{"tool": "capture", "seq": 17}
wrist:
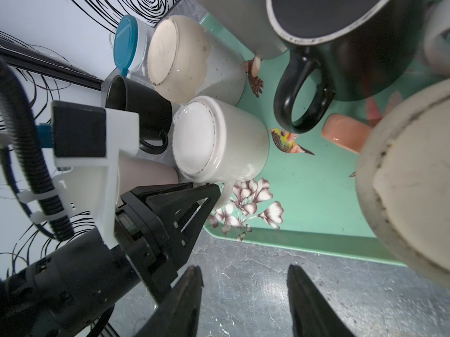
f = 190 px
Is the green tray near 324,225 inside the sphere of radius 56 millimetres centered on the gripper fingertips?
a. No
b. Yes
a
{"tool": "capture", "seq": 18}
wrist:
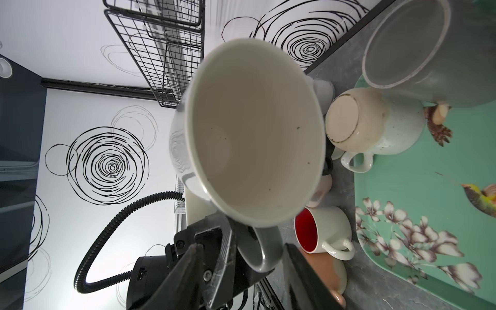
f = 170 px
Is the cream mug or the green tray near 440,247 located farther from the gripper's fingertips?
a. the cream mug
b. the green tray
b
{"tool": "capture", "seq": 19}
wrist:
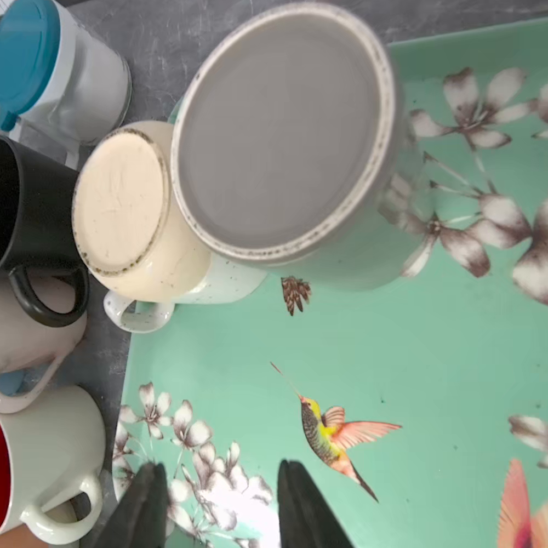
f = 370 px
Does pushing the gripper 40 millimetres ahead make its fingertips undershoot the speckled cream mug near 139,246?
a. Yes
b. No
a
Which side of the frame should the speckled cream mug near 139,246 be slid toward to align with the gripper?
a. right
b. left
a
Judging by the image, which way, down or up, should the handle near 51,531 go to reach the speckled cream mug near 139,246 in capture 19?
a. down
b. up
b
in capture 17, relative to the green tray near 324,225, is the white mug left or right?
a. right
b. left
b
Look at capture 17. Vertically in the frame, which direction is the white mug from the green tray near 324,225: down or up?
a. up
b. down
a
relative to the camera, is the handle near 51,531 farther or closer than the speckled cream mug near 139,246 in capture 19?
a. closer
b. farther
b
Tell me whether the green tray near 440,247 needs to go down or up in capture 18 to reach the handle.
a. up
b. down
a
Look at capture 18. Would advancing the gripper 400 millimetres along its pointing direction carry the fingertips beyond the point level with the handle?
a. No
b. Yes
b
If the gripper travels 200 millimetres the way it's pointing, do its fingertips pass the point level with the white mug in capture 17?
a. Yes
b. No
a
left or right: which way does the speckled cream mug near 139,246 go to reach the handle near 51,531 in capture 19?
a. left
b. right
a
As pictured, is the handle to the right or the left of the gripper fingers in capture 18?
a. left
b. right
b
